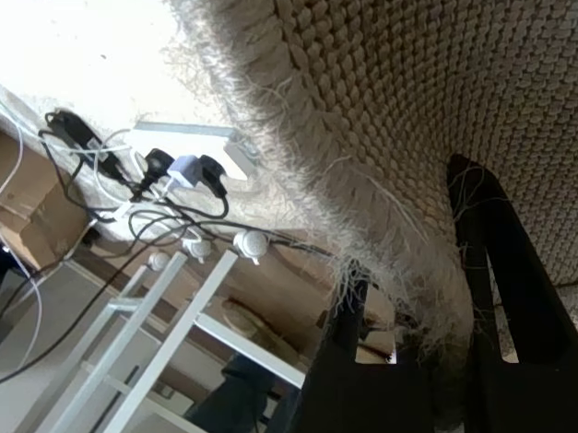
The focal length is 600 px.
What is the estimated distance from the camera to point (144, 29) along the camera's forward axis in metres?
0.606

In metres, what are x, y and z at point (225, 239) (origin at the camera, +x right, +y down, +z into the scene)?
(-0.105, 0.040, 1.081)

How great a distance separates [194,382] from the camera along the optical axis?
2244 mm

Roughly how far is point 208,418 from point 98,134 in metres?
0.880

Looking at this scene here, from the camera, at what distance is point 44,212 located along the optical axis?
1.286m

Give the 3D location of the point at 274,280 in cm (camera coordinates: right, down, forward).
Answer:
(-2.4, 13.2, 125.3)

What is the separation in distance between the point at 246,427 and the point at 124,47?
1.154 metres

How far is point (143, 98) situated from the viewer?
29.70 inches

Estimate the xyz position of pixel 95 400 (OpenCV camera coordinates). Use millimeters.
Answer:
(-345, 336, 1160)

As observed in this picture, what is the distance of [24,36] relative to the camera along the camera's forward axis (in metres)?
0.789

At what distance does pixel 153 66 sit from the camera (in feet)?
2.178

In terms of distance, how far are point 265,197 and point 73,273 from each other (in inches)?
58.68

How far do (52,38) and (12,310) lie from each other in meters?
1.382

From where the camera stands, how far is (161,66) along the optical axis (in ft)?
2.145

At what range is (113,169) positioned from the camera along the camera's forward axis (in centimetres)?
104.8

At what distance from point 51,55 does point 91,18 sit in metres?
0.173

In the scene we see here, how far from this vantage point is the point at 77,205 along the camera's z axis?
55.95 inches
